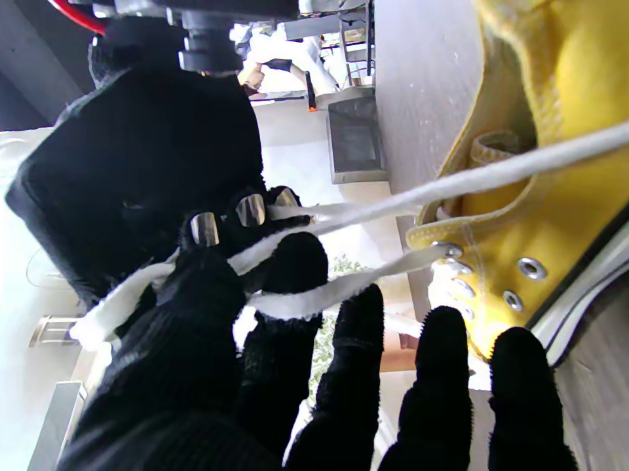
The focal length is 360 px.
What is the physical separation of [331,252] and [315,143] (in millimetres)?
287

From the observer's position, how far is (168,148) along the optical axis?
139 millimetres

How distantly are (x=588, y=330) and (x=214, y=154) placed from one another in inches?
6.74

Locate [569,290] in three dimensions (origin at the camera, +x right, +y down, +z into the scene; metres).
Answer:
(0.082, 0.018, 0.111)

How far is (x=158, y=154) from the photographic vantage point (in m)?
0.14

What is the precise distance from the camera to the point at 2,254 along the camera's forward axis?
0.69 meters

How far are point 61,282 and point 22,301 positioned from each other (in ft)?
0.22

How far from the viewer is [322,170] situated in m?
0.77

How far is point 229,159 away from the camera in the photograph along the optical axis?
0.16 meters

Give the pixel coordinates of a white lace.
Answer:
[508,171]

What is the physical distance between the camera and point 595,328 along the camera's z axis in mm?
137

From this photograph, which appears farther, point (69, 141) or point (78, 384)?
point (78, 384)

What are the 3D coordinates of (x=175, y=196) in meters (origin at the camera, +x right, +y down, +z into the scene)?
(-0.055, -0.015, 0.144)

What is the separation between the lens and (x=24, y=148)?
2.823ft

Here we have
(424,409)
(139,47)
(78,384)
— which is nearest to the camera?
(424,409)

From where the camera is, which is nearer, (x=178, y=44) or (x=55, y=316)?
(x=178, y=44)

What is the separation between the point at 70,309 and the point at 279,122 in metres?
0.57

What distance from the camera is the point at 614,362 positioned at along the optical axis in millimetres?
128
